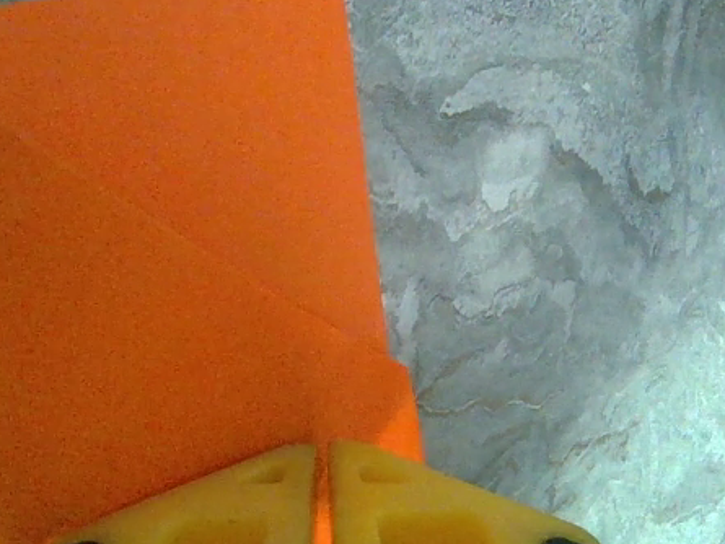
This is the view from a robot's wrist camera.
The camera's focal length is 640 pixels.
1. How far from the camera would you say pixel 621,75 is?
15.0 centimeters.
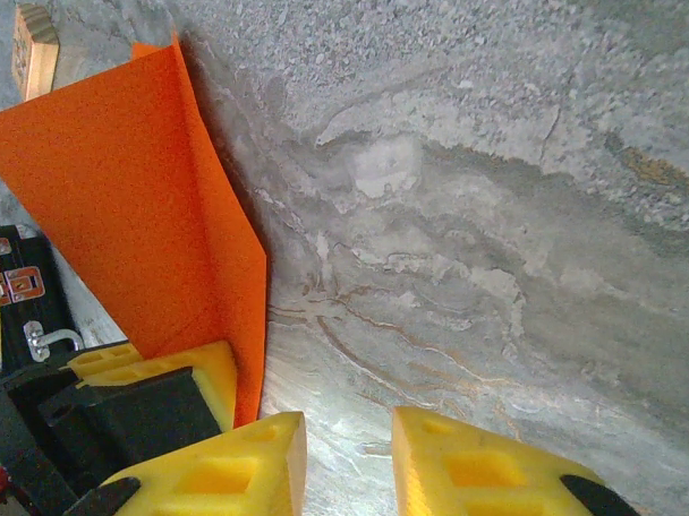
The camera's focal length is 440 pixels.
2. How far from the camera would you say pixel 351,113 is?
12.6 centimeters.
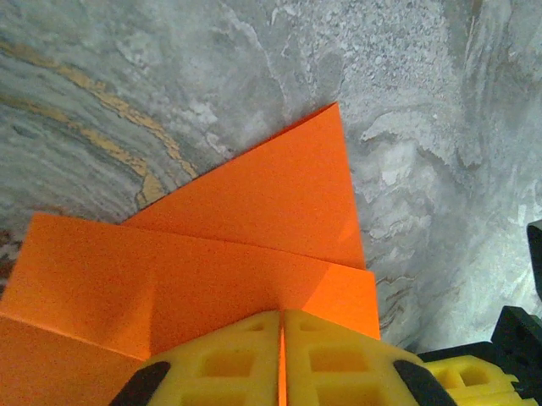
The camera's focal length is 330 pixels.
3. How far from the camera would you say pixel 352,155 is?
10.3 centimeters.
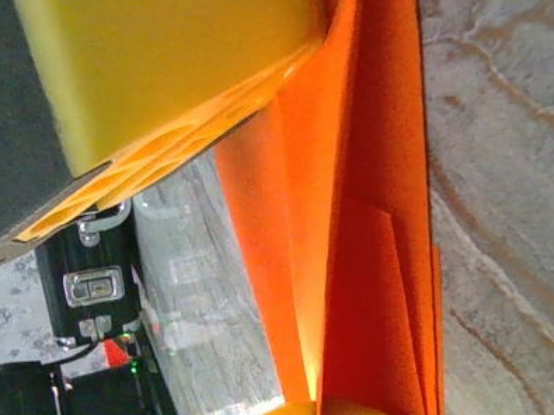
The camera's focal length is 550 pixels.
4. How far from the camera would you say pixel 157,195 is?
28.8 centimeters.
